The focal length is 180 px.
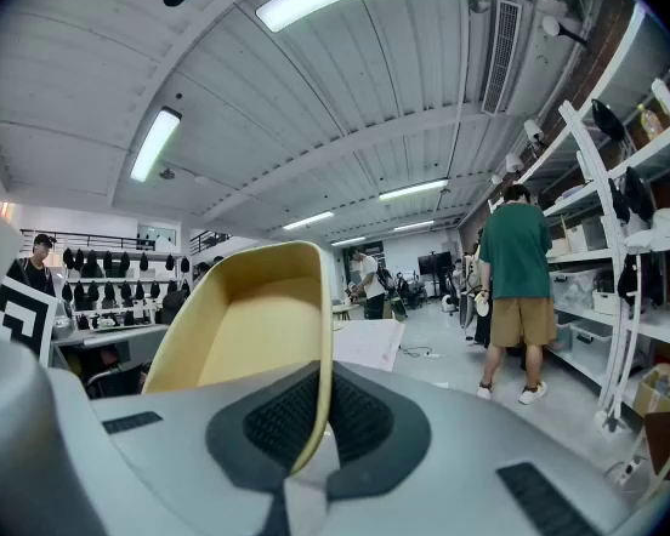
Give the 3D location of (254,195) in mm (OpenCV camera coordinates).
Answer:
(-1421, -1293, 2966)

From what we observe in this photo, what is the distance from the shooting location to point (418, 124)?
5.880ft

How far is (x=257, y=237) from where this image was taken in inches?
199.52

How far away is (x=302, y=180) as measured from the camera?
3.10 metres

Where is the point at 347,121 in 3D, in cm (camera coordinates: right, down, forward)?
(17.6, -178.0, 190.3)

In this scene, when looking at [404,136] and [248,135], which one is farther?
[404,136]

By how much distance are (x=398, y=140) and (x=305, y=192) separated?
200.7 cm

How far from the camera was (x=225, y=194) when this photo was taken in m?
2.99

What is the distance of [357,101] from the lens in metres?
1.61

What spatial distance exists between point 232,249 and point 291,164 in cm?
399.9

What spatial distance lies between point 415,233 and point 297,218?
11.601 feet

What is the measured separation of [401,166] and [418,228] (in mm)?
2757

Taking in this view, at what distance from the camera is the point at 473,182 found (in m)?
3.39

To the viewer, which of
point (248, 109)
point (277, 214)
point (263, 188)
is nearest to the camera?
point (248, 109)

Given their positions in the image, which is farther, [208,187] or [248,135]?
[208,187]

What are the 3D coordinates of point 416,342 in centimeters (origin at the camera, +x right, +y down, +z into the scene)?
(132.4, 119.0, 271.9)

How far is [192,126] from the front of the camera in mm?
1404

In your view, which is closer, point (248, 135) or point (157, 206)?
point (248, 135)

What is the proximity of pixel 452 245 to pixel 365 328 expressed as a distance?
5.27 m

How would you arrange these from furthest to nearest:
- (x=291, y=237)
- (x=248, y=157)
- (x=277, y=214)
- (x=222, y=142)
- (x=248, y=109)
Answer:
(x=291, y=237)
(x=277, y=214)
(x=248, y=157)
(x=222, y=142)
(x=248, y=109)

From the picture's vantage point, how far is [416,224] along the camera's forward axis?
513.5 centimetres

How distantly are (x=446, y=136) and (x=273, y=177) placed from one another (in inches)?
106.60

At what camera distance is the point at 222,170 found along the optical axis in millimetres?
2320
